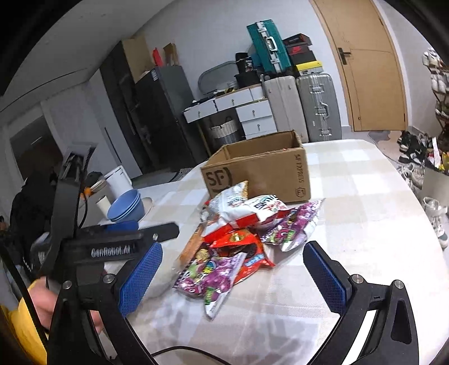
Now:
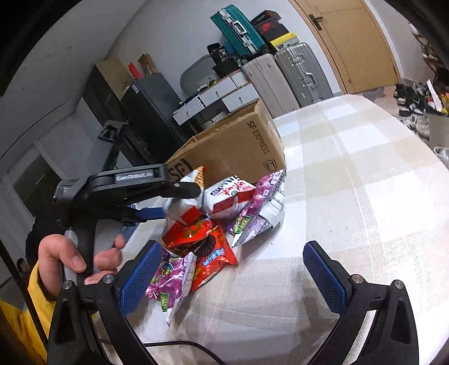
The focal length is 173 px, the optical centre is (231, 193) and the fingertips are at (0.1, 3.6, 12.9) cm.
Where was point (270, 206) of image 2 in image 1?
[309, 226]
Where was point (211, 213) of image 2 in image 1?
[259, 223]
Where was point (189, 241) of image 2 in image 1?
[236, 243]
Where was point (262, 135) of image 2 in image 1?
[303, 167]
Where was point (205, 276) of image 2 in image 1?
[245, 275]
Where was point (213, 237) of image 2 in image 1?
[255, 243]
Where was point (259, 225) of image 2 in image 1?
[301, 238]
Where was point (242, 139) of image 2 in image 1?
[284, 166]
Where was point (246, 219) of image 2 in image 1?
[291, 233]
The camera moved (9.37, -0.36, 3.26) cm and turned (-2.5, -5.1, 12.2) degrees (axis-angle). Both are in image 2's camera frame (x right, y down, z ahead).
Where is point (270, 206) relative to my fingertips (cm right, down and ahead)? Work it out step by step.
Same point in image 1: (309, 226)
Lens distortion: too large to triangulate
Estimated depth ≈ 17.0 cm
Right of the camera = (x - centre x) × depth / focal length = (270 - 231) × 17.0 / 173 = 3.8 cm
Down from the camera = (y - centre y) × depth / focal length = (206 - 193) × 17.0 / 173 = 1.3 cm
Offset = (right, down, depth) - fingertips = (3.8, 1.3, 17.0) - (0.1, 3.6, 12.9) = (3.7, -2.3, 4.1) cm
Between the fingers? no
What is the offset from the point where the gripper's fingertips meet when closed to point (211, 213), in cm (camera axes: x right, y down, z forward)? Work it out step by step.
Same point in image 1: (259, 223)
Lens distortion: small
Without the rotation = (259, 223) rotated by (2.5, 5.1, -12.2) degrees = (280, 208)
Parallax in x = 280 - 211 = 69 px
Pixels from centre = 280 - 231 = 49 px
Depth = (focal length × move right - pixels from centre × move ahead) / parallax = (173 × 9.37 - 49 × 3.26) / 69 = (1621.01 - 159.74) / 69 = 1461.27 / 69 = 21.2 cm
Right of the camera = (x - centre x) × depth / focal length = (211 - 231) × 21.2 / 173 = -2.5 cm
Down from the camera = (y - centre y) × depth / focal length = (213 - 193) × 21.2 / 173 = 2.5 cm
Offset = (right, down, depth) - fingertips = (-2.5, 2.5, 21.2) - (0.1, 3.6, 12.9) = (-2.6, -1.1, 8.3) cm
Between the fingers? no
